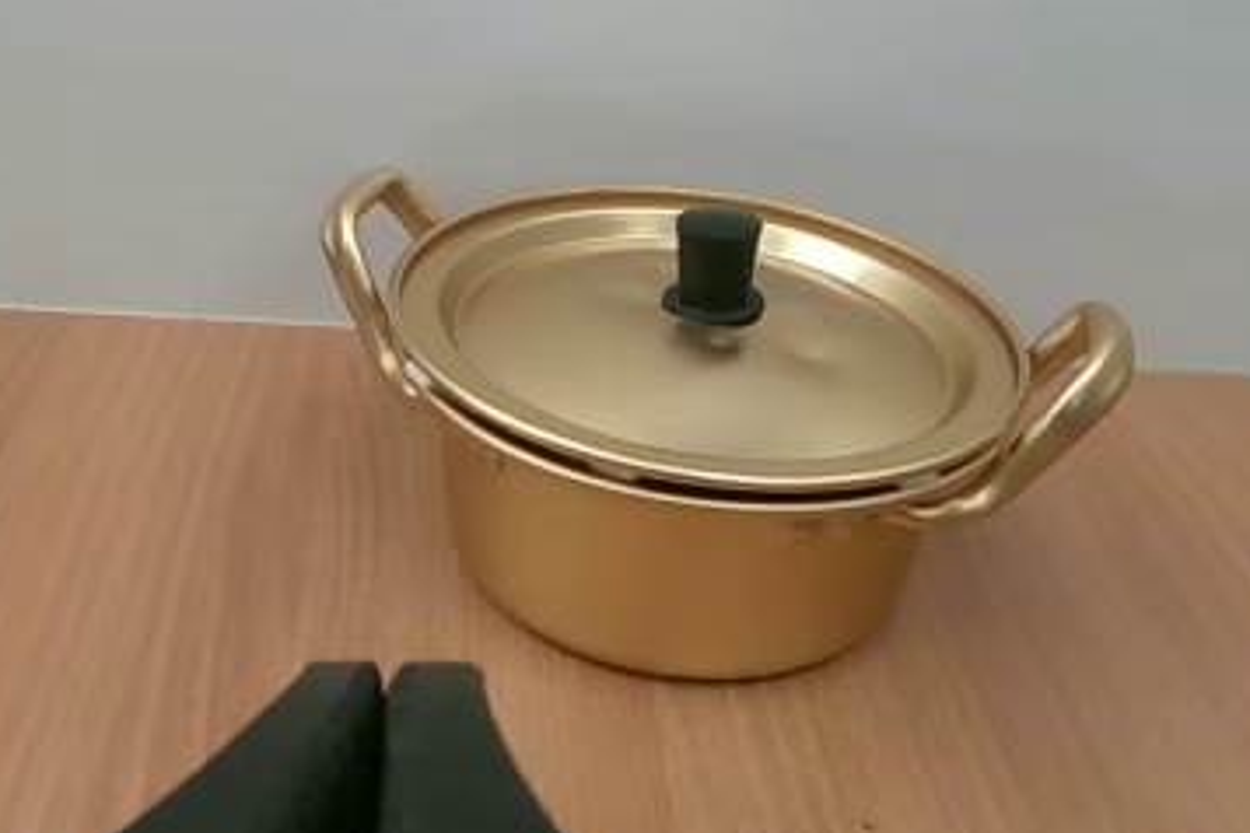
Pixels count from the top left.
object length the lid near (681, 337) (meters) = 0.16
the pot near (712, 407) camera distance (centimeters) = 32
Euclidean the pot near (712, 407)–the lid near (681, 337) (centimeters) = 3
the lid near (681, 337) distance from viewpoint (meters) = 0.35
